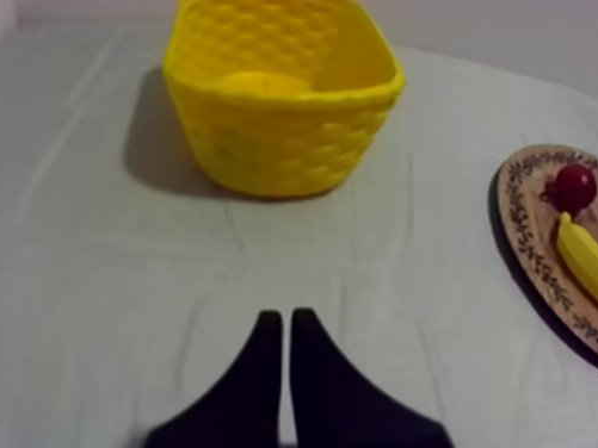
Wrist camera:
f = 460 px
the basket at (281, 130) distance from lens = 32.3 cm
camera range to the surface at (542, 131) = 56.4 cm
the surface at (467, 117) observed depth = 55.3 cm
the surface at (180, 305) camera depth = 31.6 cm
